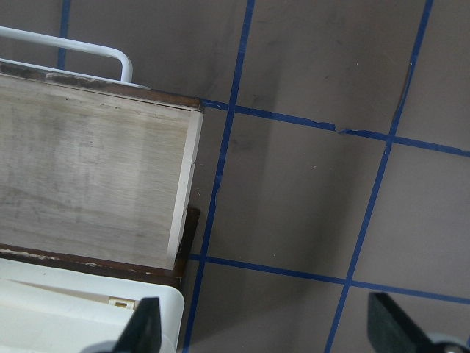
Relative to the jaws, the side-to-side position of the white bar handle at (7, 32) is 233 mm left.
In camera coordinates, the white bar handle at (7, 32) has a depth of 325 mm.
The vertical component of the white bar handle at (7, 32)'s offset from the gripper axis, in the wrist image, is 181 mm up.
